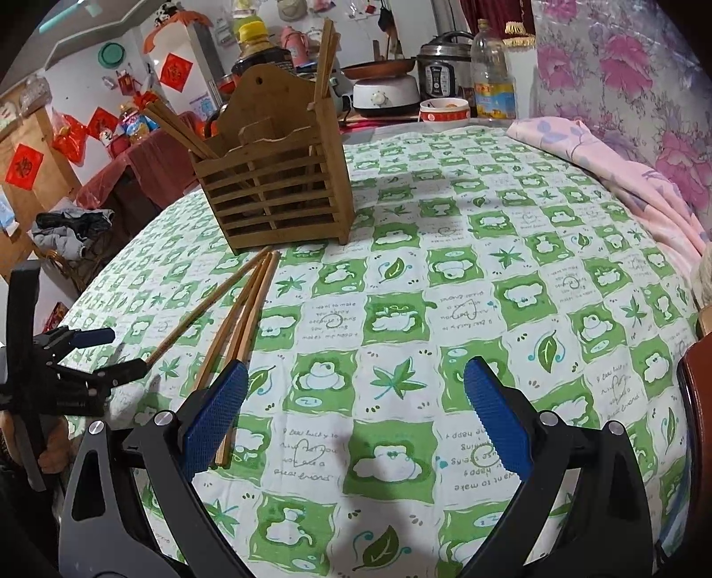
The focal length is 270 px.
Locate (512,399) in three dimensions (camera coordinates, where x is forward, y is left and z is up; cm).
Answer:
(7.5, -5.2, -3.8)

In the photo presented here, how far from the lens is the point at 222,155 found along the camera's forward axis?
25.5 cm

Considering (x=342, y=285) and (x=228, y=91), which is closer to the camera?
(x=342, y=285)

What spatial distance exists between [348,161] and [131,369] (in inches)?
17.83

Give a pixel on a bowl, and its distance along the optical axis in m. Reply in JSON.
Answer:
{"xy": [445, 113], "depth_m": 0.492}

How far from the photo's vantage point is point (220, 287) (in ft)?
0.833

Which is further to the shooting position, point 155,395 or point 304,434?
point 155,395

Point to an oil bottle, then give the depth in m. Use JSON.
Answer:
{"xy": [491, 75], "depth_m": 0.444}

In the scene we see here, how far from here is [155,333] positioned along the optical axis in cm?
22.4

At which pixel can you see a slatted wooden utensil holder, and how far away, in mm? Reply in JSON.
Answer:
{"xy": [271, 195], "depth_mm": 246}

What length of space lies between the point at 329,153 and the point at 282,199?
6.2 centimetres

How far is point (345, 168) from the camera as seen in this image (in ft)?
0.888

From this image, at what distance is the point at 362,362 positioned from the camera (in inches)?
6.43

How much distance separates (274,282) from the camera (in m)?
0.242

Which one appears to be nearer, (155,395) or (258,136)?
(155,395)

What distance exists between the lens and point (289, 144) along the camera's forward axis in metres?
0.206

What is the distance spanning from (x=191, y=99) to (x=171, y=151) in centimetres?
78.3

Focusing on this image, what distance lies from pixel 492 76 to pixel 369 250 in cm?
59.0

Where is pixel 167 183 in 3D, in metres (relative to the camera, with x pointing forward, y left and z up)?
(1.457, 1.303, 0.699)

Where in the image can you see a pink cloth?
(623, 177)

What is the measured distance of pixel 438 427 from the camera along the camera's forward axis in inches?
4.84
